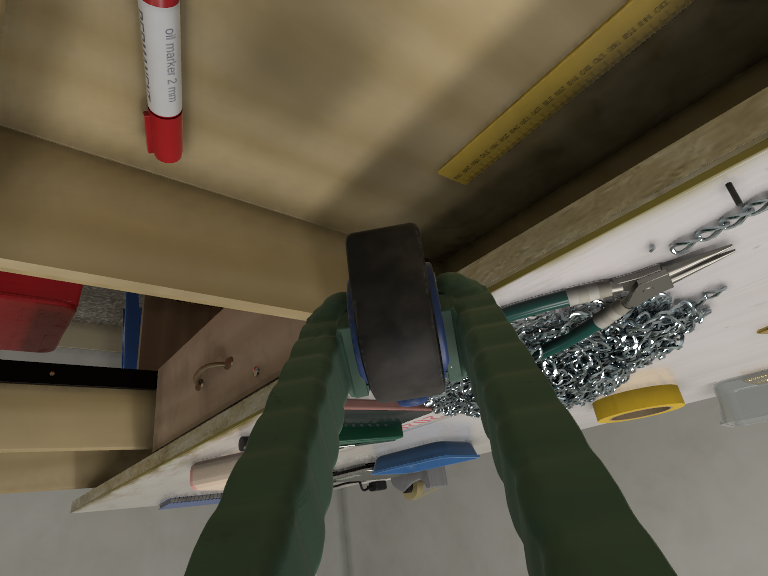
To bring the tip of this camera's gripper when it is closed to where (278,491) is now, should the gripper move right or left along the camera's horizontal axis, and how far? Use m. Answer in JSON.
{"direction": "left", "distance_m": 0.031}

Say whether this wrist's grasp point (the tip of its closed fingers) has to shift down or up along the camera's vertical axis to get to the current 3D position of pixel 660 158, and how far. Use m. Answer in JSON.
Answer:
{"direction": "up", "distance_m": 0.077}

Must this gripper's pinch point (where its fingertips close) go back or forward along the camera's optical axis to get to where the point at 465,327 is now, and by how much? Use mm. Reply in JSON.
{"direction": "back", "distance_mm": 51}

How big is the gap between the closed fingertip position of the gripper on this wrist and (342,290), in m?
0.194

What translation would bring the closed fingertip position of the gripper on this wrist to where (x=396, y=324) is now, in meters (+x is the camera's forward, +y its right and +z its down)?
(-0.045, -0.003, -0.004)

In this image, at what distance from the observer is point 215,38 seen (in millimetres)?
264

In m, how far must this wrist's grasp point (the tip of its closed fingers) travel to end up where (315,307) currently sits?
0.173

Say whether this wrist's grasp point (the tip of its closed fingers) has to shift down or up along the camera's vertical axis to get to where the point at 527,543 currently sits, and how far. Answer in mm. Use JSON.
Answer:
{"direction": "down", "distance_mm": 30}

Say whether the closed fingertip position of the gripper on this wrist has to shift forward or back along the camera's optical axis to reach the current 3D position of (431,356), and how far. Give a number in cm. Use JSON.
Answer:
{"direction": "back", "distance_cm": 4.3}

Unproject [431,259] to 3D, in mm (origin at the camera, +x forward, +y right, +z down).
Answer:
(526, 52, -31)

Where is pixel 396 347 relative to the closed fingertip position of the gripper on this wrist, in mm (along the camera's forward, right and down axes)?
(-44, -3, 5)

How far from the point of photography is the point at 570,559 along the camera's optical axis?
74mm

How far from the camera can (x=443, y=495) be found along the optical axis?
6.098 ft

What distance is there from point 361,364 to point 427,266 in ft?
0.166

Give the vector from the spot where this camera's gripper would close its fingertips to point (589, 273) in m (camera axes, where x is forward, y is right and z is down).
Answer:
(0.039, 0.108, -0.027)

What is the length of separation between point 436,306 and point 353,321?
0.034 metres

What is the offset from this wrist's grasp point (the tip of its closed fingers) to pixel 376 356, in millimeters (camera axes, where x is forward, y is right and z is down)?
(-43, -11, 8)

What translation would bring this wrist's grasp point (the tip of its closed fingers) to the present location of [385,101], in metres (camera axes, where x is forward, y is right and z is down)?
(0.087, -0.007, -0.142)

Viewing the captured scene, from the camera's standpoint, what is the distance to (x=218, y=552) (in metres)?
0.090

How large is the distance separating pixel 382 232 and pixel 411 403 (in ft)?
0.263
